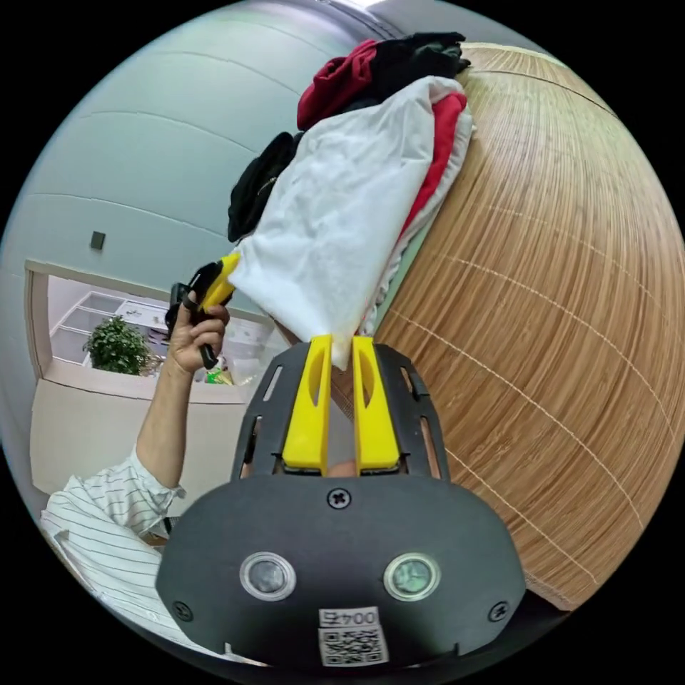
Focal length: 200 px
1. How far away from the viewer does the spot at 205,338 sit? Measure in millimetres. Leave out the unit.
264
